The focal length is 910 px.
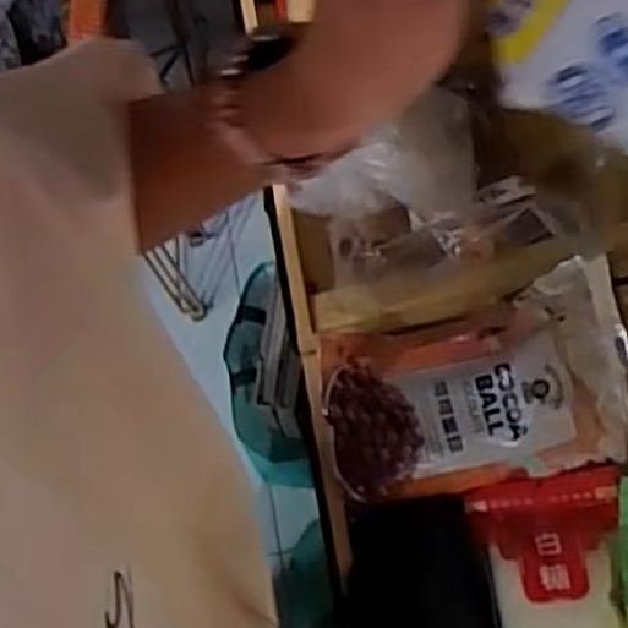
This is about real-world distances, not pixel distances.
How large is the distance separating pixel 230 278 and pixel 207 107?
54.40 inches

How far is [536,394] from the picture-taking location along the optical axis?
0.841 m

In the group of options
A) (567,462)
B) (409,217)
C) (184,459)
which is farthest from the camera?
(409,217)

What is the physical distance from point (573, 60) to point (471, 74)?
2.274ft

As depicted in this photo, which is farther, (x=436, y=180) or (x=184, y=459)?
(x=436, y=180)

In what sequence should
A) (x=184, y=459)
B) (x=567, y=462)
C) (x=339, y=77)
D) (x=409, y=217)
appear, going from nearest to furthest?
(x=339, y=77) < (x=184, y=459) < (x=567, y=462) < (x=409, y=217)

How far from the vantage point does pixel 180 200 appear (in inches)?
16.07

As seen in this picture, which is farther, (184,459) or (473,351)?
(473,351)

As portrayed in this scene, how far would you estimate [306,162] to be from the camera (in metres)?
0.360

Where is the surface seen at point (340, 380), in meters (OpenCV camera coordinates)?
(0.026, 0.063, 0.867)

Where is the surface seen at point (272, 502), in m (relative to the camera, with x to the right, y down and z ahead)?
(-0.066, 0.308, 1.486)

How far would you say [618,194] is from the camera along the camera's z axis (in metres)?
0.944

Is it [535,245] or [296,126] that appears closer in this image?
[296,126]

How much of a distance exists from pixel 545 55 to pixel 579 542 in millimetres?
656

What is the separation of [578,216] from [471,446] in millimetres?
275

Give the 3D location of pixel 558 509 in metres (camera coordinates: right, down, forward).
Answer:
(0.235, 0.188, 0.854)

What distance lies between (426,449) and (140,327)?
1.618ft

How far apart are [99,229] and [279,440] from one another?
1.035 metres

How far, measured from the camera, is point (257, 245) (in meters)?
1.744

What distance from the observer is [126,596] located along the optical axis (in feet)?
1.141

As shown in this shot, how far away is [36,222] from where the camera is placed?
346 mm

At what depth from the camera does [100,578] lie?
1.101ft

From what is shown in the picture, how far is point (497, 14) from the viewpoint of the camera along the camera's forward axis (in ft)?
0.929
